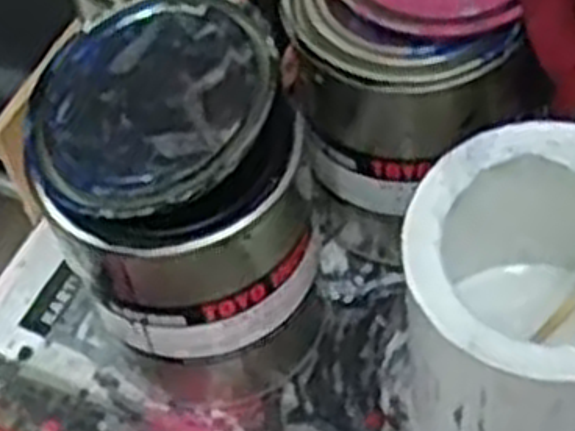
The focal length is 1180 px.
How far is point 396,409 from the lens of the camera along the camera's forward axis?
548 mm

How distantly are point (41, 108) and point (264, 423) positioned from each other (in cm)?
17.9

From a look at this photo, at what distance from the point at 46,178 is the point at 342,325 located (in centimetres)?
17.7

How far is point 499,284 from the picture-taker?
1.758 ft

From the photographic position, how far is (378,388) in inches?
21.91

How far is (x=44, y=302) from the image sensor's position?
1.939ft

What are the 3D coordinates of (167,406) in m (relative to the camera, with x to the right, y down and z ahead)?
(-0.056, 0.090, 0.558)

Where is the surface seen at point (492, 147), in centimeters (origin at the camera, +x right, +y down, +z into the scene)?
(8.0, -2.7, 45.4)

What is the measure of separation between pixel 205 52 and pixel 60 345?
193 mm

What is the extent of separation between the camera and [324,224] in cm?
59.7

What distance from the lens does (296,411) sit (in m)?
0.551

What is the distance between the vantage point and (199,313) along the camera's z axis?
0.482 m

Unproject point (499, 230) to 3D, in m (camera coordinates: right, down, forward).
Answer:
(0.095, 0.007, 0.523)

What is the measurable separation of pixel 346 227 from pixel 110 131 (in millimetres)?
172

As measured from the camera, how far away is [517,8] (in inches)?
18.60

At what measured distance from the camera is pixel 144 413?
1.829 feet
